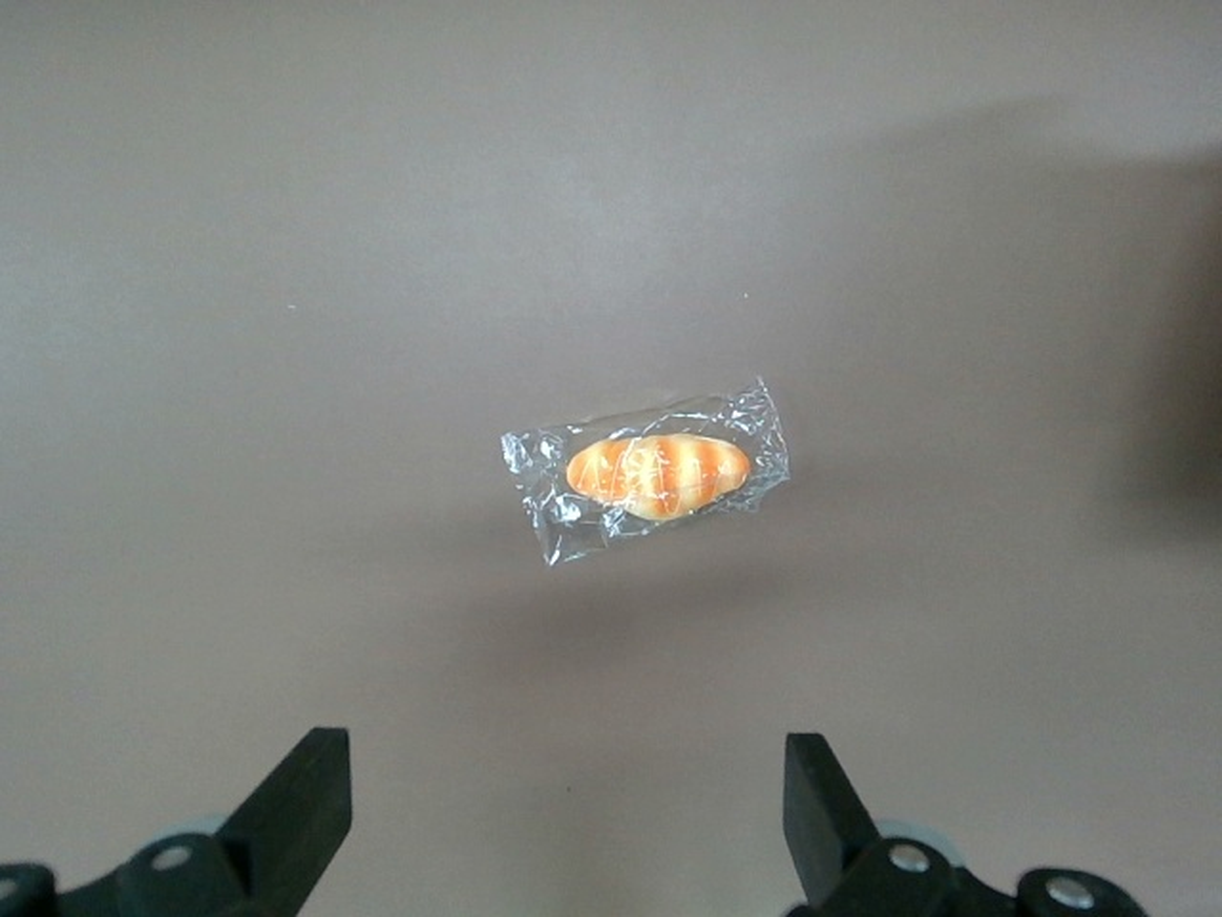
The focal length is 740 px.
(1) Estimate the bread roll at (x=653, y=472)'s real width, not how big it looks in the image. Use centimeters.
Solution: 6.3 cm
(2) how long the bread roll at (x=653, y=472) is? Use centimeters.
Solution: 13.1 cm
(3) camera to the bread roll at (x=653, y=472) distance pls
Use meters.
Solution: 0.531 m
